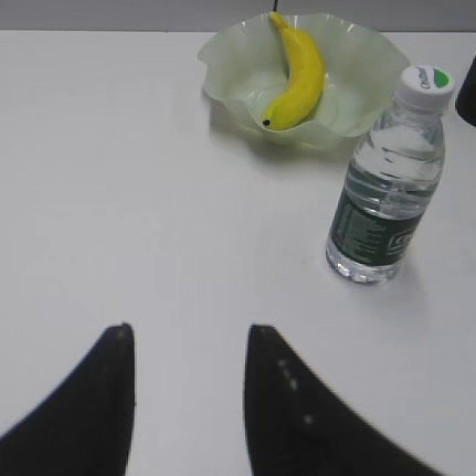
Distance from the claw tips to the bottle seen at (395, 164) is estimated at 27.5 cm.
